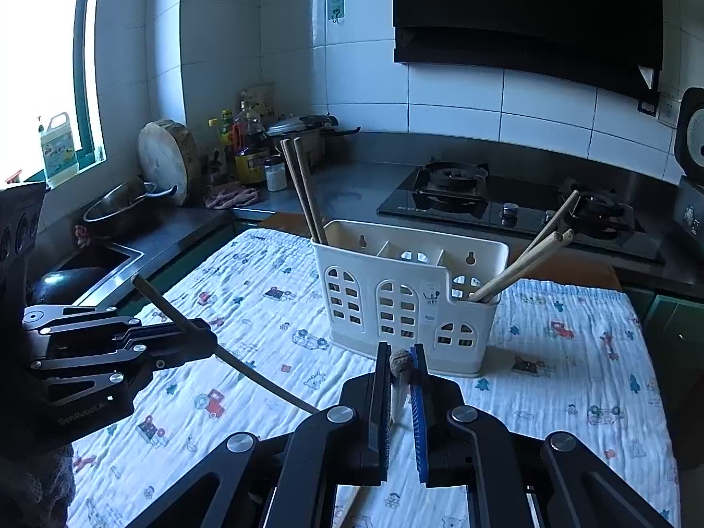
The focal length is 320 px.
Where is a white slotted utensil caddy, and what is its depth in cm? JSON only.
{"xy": [398, 286], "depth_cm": 30.2}
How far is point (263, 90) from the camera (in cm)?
108.4
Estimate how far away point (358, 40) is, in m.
0.943
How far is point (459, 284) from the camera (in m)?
0.349
